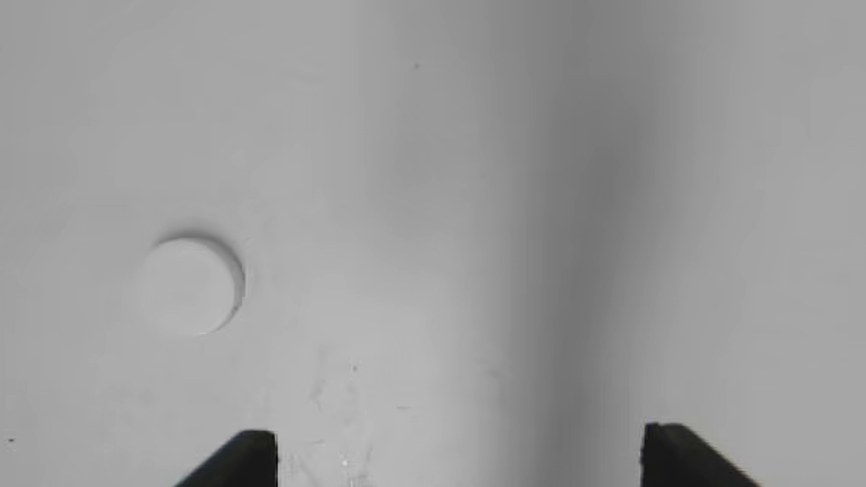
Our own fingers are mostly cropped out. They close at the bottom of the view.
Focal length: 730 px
Operator: How far are the pincers' tips from the cap located at <190, 285>? Roughly is fine.
Robot: Approximately 21 cm.
